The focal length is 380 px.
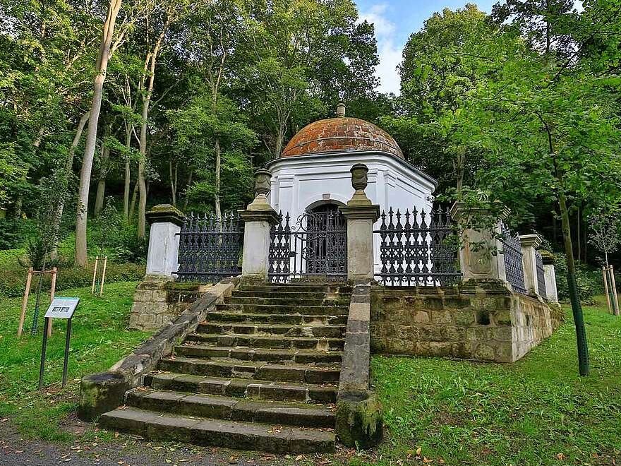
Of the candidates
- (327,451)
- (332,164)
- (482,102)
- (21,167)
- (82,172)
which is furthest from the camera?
(21,167)

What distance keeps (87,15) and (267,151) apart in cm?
1316

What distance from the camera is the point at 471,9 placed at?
2532cm

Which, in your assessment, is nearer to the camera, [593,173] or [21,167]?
[593,173]

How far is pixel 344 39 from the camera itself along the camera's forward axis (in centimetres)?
2647

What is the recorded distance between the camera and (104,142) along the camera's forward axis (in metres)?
19.3

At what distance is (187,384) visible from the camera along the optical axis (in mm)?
4463

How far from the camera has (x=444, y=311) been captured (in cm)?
624

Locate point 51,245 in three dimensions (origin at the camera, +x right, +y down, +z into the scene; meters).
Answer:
(-5.54, 0.27, 8.17)

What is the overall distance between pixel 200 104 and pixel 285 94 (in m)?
5.32

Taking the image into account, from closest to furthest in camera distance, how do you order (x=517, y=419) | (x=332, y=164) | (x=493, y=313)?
(x=517, y=419) < (x=493, y=313) < (x=332, y=164)

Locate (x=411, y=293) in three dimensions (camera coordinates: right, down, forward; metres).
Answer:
(1.67, 1.01, 6.41)

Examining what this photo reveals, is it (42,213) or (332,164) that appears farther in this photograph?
(332,164)

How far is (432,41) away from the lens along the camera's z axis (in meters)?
24.0

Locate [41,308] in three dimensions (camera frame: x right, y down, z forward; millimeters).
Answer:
(-6940, 1959, 9806)

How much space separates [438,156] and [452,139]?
21538 mm

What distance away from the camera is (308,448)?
133 inches

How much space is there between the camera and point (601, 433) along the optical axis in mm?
3658

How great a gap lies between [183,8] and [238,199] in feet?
35.4

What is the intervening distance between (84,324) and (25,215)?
1775cm

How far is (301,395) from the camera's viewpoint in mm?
4177

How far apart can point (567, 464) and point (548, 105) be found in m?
3.67

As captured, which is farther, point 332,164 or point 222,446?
point 332,164
